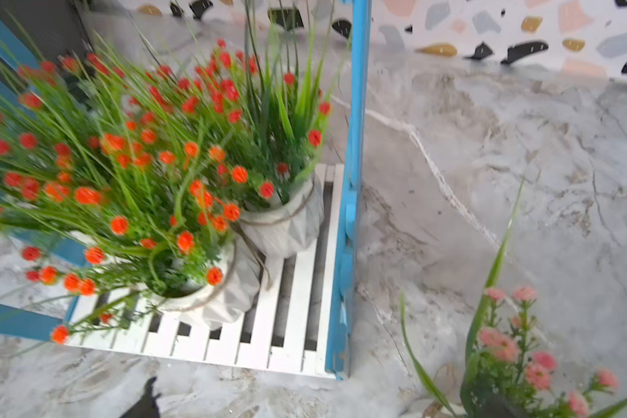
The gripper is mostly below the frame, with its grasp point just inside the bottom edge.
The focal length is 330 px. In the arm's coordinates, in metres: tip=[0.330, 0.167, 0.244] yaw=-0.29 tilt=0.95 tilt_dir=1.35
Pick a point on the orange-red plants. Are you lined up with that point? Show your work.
Orange-red plants: at (145, 175)
Going straight down, the gripper lands at: (348, 412)
Error right in the image ≈ -0.118 m
Error up in the image ≈ 0.123 m
Image right, in the arm's axes = (cos(yaw), sin(yaw)) = (cos(-0.29), sin(-0.29)) = (0.958, -0.286)
Image up, in the arm's axes = (-sin(yaw), cos(yaw)) = (0.286, 0.958)
Move = error right * image right + error up * image up = -0.118 * (0.958, -0.286) + 0.123 * (0.286, 0.958) = (-0.078, 0.152) m
New position = tip + move = (0.330, 0.167) + (-0.078, 0.152) = (0.252, 0.319) m
Distance to move = sqrt((-0.078)^2 + 0.152^2) = 0.171 m
Lined up (within 0.02 m)? 0.171 >= 0.02, so no
